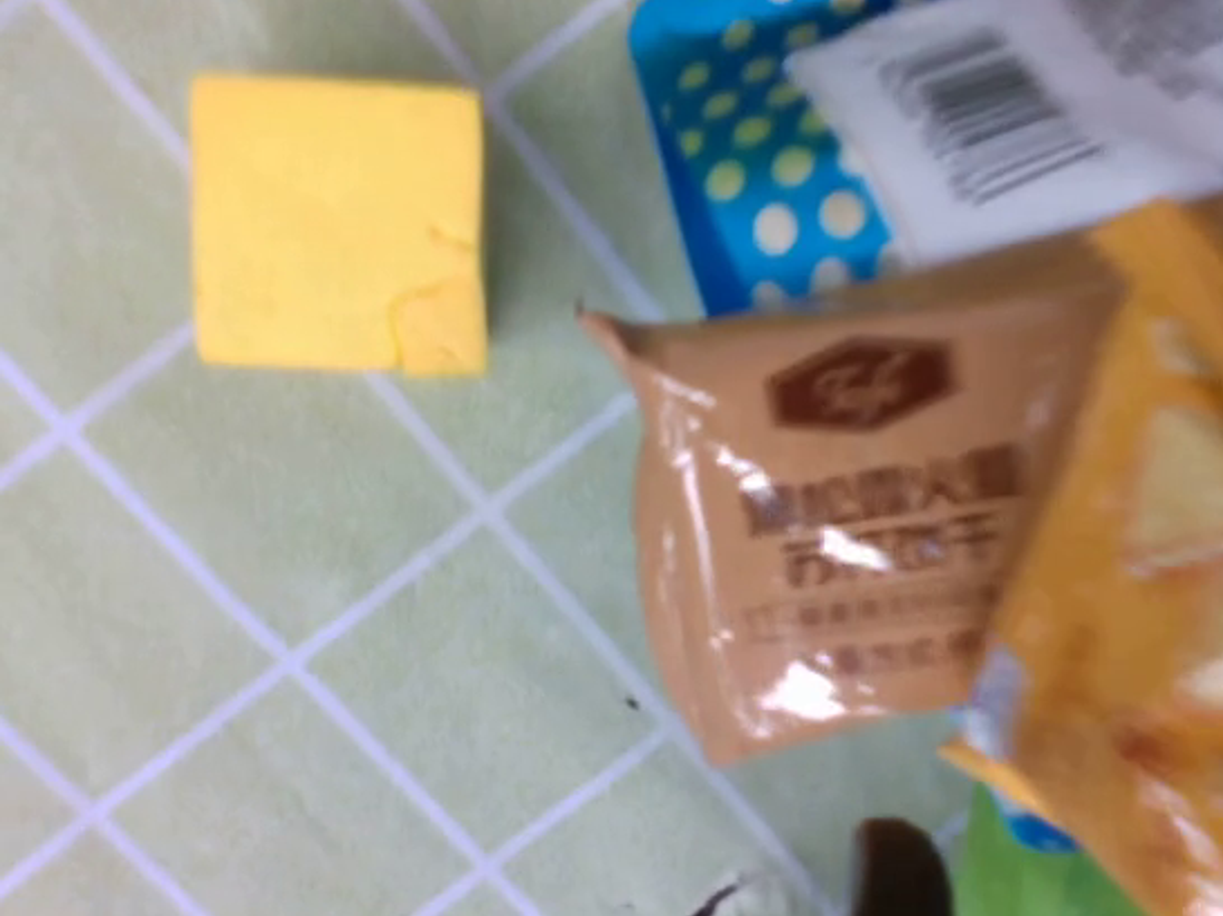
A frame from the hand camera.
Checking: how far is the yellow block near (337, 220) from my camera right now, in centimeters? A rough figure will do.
17 cm.

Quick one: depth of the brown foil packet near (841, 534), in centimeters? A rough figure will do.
16 cm from the camera.

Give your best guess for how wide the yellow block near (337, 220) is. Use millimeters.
Probably around 35 mm.

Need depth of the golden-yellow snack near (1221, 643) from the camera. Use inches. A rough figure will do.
Somewhere near 5 in.

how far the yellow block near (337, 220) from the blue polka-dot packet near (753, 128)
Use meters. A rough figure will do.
Around 0.06 m, point to point.

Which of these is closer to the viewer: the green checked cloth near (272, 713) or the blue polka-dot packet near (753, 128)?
The closer one is the blue polka-dot packet.

